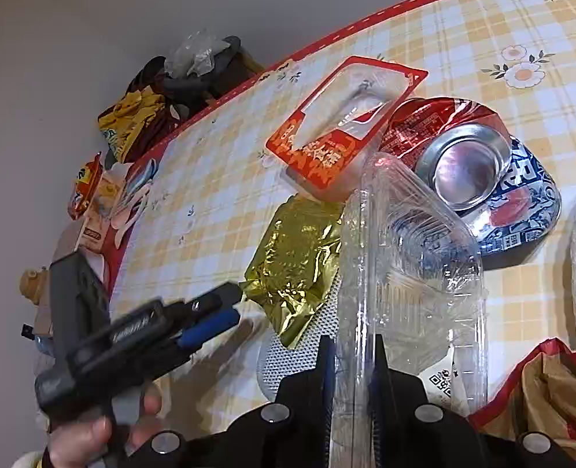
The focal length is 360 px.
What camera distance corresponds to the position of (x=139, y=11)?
3.855 feet

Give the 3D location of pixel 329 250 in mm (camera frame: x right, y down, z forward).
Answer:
(32, 12, 269)

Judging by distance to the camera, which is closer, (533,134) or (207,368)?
(533,134)

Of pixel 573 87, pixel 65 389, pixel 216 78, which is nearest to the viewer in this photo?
pixel 65 389

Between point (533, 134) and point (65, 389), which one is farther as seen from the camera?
point (533, 134)

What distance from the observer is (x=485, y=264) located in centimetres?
21.0

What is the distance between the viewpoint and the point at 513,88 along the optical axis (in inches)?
9.85

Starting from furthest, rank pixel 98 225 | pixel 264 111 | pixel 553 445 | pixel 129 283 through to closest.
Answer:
1. pixel 98 225
2. pixel 129 283
3. pixel 264 111
4. pixel 553 445

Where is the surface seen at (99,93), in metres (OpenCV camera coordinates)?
(-0.781, -0.563, 1.213)

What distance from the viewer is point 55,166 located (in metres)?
1.020

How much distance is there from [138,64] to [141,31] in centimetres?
16.6

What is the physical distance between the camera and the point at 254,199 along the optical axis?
43.5cm

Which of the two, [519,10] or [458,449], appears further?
[519,10]

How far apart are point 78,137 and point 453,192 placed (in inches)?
51.55

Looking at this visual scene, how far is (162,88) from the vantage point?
3.776 ft

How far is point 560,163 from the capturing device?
0.196 meters

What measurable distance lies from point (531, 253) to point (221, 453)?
0.215 metres

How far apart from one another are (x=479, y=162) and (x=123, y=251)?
0.718m

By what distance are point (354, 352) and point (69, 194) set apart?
1224 mm

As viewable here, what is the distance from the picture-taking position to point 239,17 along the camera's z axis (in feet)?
3.943

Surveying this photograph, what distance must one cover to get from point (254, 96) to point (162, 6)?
3.267 ft

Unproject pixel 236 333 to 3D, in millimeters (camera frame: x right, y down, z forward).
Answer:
(-54, 100, 351)

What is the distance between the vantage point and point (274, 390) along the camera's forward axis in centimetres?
26.4
